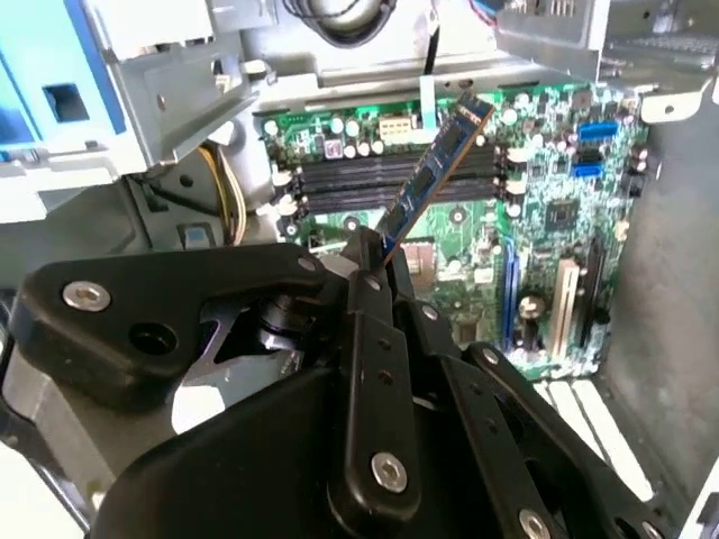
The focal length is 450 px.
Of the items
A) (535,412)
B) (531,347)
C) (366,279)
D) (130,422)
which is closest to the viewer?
(130,422)

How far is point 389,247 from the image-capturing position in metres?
0.144

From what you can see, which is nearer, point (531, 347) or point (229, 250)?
point (229, 250)

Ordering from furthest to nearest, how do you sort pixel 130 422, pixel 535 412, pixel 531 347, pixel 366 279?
pixel 531 347 > pixel 366 279 > pixel 535 412 > pixel 130 422

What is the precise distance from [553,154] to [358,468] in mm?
280

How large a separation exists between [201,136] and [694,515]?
309mm

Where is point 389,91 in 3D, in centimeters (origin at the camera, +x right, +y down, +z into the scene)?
(1.9, -11.3, 28.2)

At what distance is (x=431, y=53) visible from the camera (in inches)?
10.15

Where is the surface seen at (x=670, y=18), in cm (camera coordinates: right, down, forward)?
(17.9, -14.4, 25.3)

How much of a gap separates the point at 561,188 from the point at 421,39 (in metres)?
0.134

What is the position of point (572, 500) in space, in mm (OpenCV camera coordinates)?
(41, 45, 85)

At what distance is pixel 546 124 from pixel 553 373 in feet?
0.715

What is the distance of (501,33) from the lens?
0.251 metres

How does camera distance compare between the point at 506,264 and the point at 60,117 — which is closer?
the point at 60,117

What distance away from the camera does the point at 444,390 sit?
0.297ft

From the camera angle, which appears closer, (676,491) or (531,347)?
(676,491)

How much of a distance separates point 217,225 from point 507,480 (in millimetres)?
300

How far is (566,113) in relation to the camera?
27.5cm

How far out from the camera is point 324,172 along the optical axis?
0.294m

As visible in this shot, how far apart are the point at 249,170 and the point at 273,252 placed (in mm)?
217

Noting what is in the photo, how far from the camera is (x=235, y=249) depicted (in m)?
0.103

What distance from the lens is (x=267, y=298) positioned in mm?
105

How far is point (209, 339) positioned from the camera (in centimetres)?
9.0
